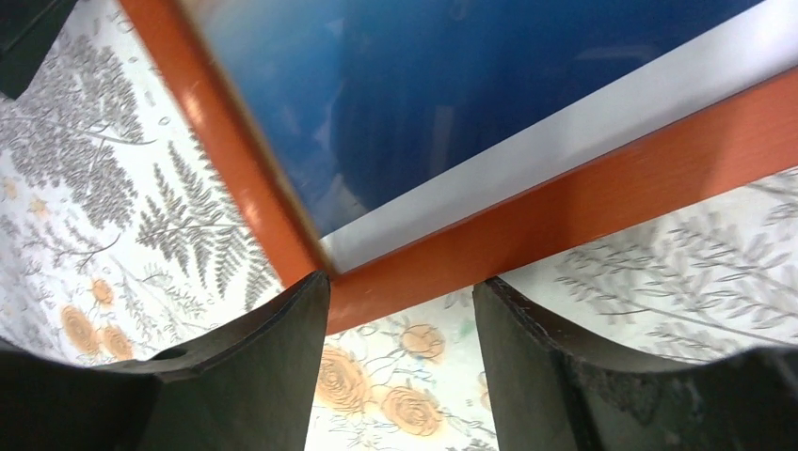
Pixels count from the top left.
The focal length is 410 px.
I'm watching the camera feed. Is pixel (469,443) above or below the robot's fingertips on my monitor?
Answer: below
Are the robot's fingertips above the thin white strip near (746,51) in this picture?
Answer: no
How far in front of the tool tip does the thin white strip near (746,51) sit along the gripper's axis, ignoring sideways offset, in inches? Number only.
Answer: 0.7
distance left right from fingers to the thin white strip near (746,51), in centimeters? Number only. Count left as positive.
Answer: -8.7
